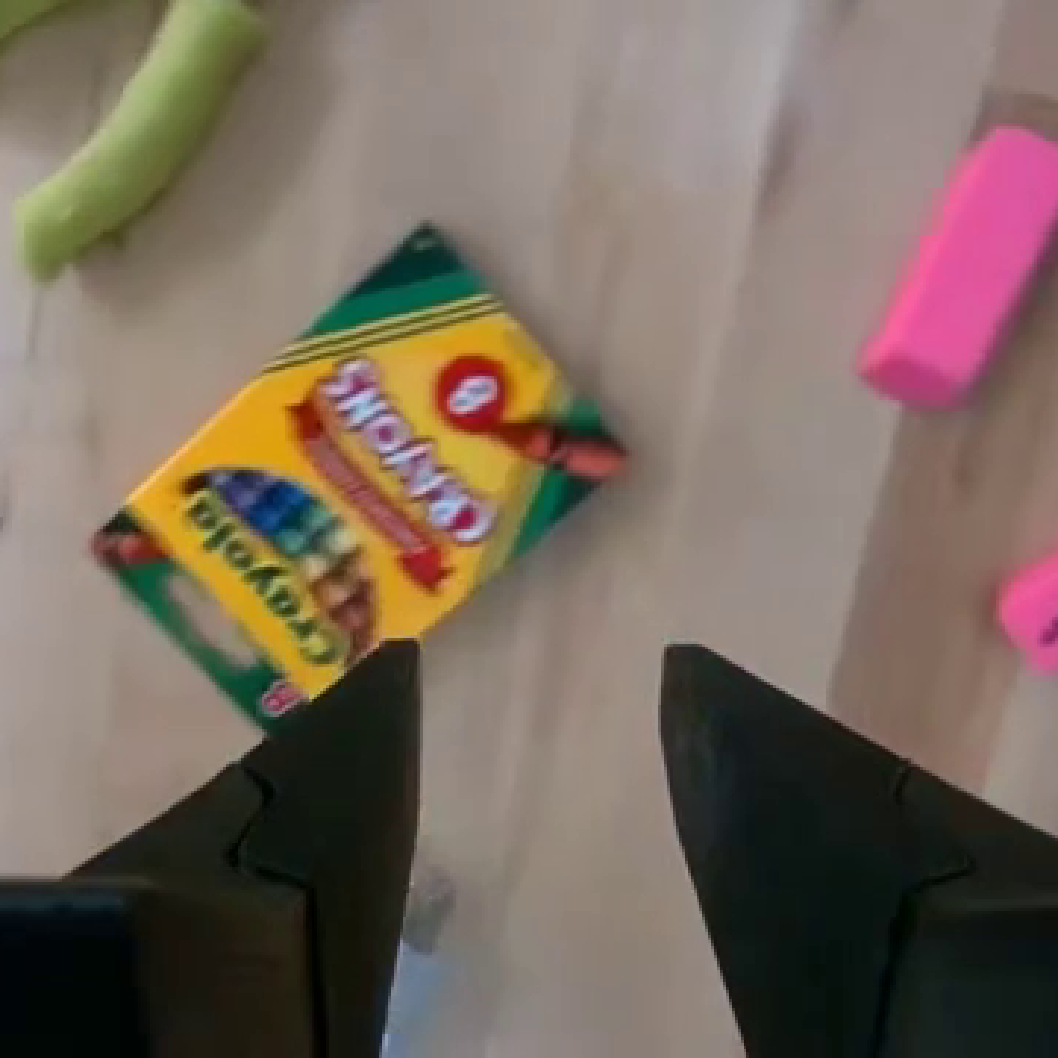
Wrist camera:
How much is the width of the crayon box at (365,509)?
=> Approx. 2.8 in.
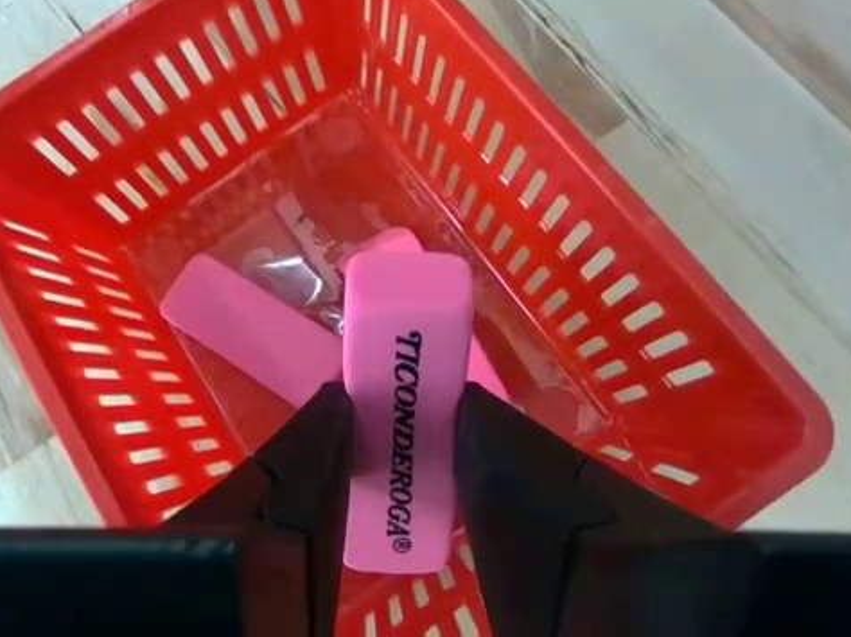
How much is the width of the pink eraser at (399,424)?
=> Approx. 0.7 in.
